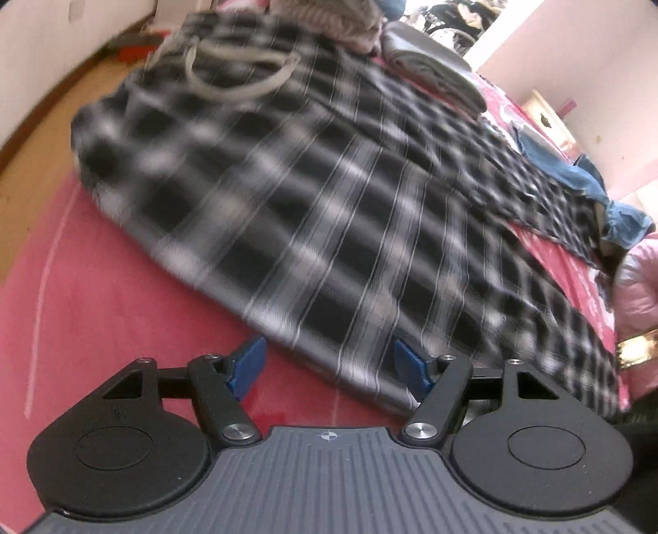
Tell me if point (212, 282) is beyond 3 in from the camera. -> yes
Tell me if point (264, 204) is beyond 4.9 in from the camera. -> yes
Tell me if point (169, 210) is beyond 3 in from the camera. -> yes
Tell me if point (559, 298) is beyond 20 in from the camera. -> no
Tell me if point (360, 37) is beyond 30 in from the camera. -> no
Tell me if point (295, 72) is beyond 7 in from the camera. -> yes
